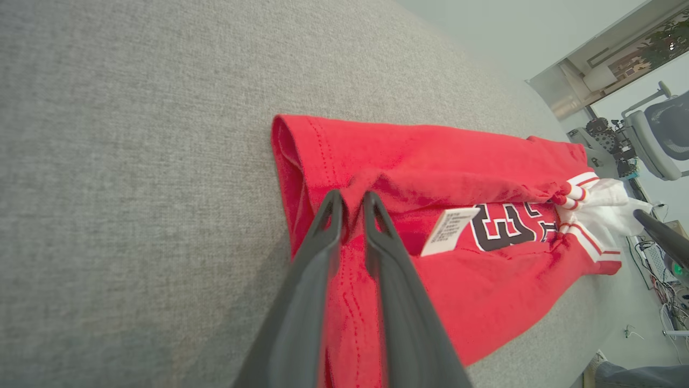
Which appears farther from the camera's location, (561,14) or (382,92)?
(561,14)

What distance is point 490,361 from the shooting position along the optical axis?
0.164 metres

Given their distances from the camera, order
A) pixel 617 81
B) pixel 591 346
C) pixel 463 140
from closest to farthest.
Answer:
pixel 463 140, pixel 591 346, pixel 617 81

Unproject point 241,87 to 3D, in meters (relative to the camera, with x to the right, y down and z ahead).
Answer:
(-0.052, -0.050, 0.134)

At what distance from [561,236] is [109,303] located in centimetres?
33.4

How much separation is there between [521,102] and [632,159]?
219.5 centimetres

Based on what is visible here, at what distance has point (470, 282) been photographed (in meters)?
0.158

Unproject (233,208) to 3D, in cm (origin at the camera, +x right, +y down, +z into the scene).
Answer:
(-4.6, 0.9, 11.0)

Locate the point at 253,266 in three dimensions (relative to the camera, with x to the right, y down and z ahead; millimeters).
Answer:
(-37, 33, 107)

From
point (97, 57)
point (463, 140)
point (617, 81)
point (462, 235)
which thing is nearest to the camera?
point (97, 57)

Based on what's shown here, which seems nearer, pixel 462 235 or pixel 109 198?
pixel 109 198

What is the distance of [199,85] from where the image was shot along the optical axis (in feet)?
0.400

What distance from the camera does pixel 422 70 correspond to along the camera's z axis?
25.1cm

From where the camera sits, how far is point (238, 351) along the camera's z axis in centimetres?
9.5

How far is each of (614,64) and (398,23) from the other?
4289mm

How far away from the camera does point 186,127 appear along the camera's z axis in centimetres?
11.2

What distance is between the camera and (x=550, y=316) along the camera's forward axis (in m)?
0.220

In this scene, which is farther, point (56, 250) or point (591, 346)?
point (591, 346)

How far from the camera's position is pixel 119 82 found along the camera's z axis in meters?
0.104

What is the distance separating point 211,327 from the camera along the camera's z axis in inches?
3.65

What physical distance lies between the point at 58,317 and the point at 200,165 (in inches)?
2.57

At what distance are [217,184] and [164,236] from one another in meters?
0.028
